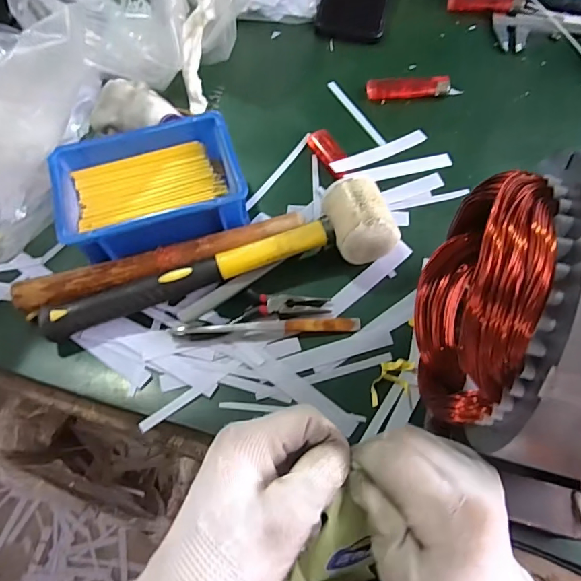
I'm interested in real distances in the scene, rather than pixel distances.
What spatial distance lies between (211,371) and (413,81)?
0.36 meters

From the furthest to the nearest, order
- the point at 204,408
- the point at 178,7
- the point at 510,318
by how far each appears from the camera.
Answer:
the point at 178,7 > the point at 204,408 > the point at 510,318

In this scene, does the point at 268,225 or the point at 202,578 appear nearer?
the point at 202,578

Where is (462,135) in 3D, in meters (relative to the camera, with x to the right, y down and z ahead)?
(0.172, -0.154, 0.441)

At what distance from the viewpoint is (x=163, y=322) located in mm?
363

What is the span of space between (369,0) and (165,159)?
308 mm

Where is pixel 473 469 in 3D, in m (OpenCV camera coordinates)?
(0.089, 0.087, 0.207)

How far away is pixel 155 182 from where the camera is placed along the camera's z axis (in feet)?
1.28

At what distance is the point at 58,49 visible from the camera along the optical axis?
1.086 ft

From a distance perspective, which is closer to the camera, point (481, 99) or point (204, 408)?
point (204, 408)

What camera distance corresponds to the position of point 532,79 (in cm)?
47.4

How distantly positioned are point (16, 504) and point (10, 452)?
290mm

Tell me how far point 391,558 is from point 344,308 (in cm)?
19.8

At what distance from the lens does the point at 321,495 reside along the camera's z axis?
191 millimetres

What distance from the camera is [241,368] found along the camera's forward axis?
343 mm

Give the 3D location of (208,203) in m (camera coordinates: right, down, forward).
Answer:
(-0.065, -0.069, 0.360)

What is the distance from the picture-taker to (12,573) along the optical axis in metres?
0.99

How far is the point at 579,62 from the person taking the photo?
48.3 cm

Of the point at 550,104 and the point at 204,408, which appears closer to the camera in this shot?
the point at 204,408

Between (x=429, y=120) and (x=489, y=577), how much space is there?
402mm

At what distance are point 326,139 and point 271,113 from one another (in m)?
0.08

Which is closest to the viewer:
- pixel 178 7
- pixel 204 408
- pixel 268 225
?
pixel 204 408

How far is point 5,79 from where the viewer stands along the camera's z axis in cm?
31.7
